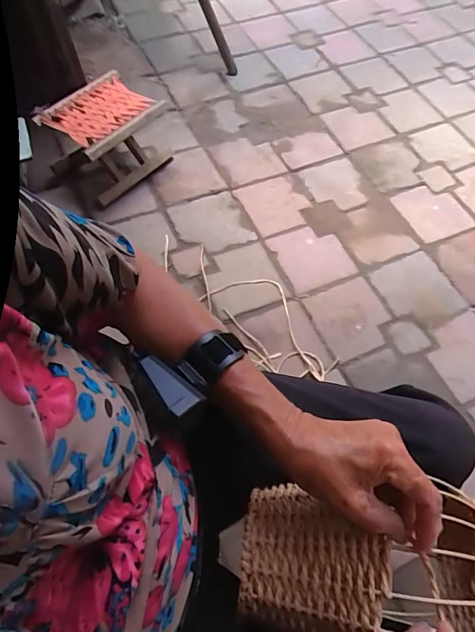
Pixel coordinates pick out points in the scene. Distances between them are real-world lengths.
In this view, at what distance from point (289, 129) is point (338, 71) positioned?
0.41m

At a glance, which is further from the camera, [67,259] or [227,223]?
[227,223]

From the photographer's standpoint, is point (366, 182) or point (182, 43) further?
point (182, 43)

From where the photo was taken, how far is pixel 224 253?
1125 mm

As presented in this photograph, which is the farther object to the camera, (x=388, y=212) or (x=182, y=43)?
(x=182, y=43)

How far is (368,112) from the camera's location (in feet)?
4.84

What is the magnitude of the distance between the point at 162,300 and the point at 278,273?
753 millimetres

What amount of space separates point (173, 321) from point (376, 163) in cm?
118.3

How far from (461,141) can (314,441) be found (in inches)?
57.35

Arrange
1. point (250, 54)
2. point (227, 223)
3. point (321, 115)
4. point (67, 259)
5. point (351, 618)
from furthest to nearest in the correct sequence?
point (250, 54) → point (321, 115) → point (227, 223) → point (351, 618) → point (67, 259)

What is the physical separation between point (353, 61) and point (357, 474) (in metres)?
1.75

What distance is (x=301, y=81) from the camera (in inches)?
59.51

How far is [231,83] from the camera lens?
4.934 ft

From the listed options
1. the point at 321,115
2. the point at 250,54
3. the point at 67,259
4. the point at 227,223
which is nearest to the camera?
the point at 67,259

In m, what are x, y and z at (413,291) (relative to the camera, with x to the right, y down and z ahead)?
(0.463, -0.065, 1.101)

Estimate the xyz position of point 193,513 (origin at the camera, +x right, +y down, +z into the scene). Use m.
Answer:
(-0.036, 0.162, 0.342)

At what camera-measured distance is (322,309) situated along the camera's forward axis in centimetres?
105.6

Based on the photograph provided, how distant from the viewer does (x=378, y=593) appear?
1.028 feet

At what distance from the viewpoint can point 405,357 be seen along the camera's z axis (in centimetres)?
102.3

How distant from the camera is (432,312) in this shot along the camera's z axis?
107.4cm

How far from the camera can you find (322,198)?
1.25 meters

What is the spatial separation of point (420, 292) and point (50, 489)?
106.5 cm

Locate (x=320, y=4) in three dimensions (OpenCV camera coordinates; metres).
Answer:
(0.356, -1.333, 1.784)
